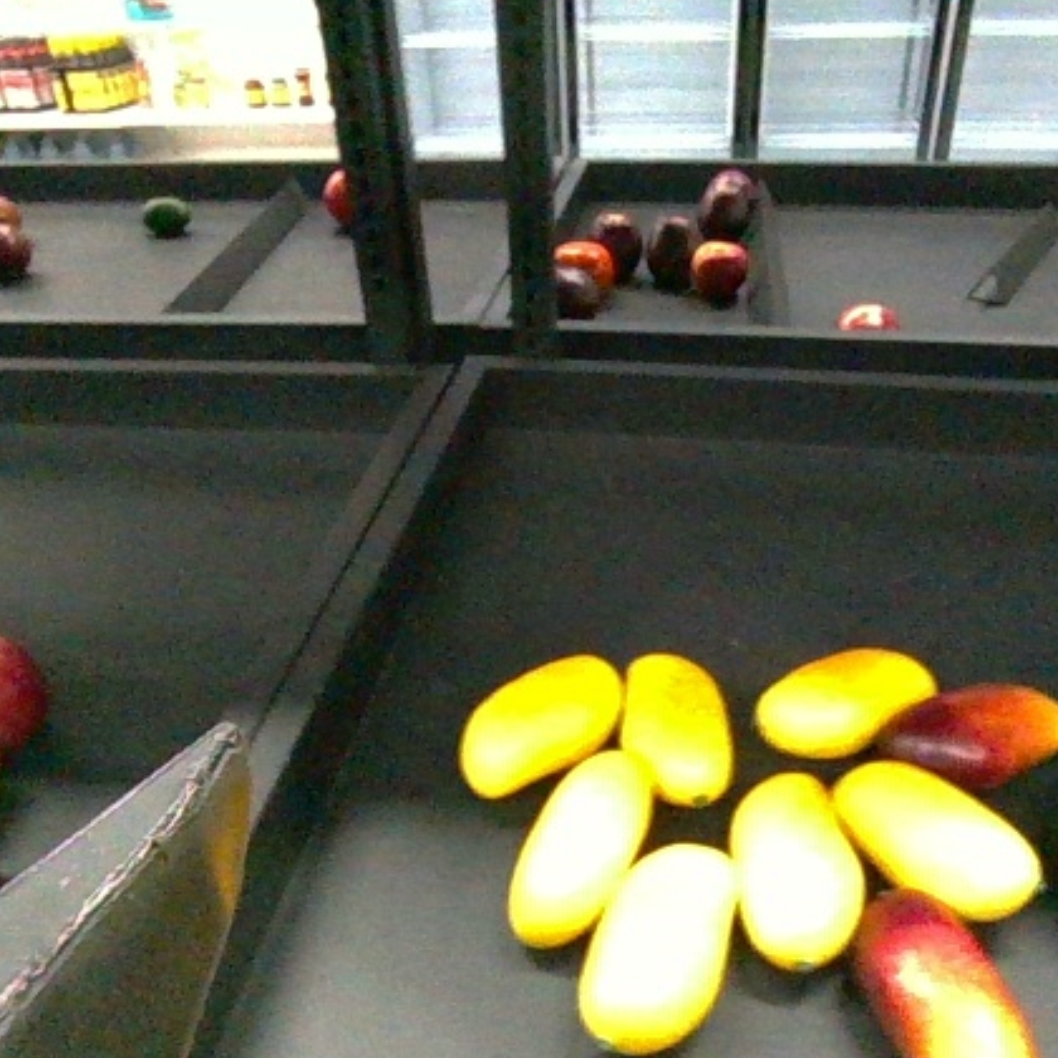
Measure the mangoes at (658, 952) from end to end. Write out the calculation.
Actual size ≈ 11.1 cm
Edges: (633, 1054), (685, 844)
Apparent size = √((685 − 633)² + (1054 − 844)²) = 216 px
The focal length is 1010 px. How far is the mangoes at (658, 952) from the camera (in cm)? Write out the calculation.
Distance from the camera = focal length × actual size / apparent size = 1010 × 11.1 / 216 = 51.9 cm
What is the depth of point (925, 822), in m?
0.540
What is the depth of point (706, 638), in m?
0.761
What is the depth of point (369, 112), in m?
0.813
